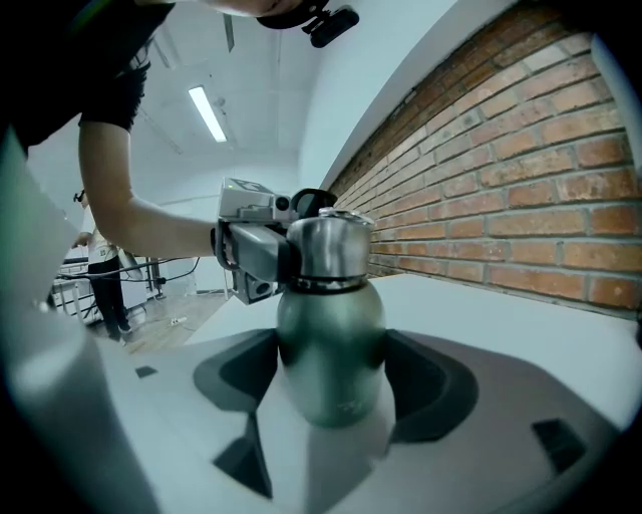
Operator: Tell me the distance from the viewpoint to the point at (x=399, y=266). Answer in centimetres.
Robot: Roughly 61.2 centimetres from the viewpoint.
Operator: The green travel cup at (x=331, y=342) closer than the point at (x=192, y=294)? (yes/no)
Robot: yes
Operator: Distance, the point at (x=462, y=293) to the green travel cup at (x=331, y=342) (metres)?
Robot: 0.395 metres or so.
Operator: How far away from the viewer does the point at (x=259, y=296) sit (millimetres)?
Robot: It's 181 millimetres away.
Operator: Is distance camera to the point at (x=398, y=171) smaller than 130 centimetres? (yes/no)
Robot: yes
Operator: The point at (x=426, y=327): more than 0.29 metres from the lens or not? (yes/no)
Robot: no
